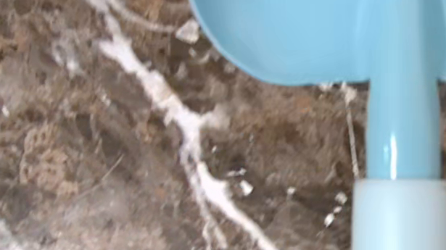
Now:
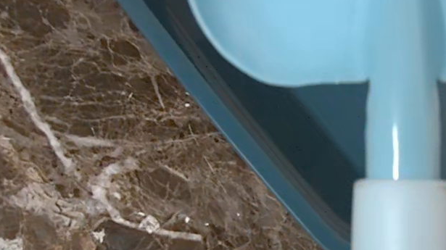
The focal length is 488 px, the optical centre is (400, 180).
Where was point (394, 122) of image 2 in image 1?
moved
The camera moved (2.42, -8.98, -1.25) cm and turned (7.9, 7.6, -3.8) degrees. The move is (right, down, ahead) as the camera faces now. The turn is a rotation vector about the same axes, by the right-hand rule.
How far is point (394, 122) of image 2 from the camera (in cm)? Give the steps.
Same point in image 1: it moved, so can't triangulate
Estimated depth: about 8.1 cm
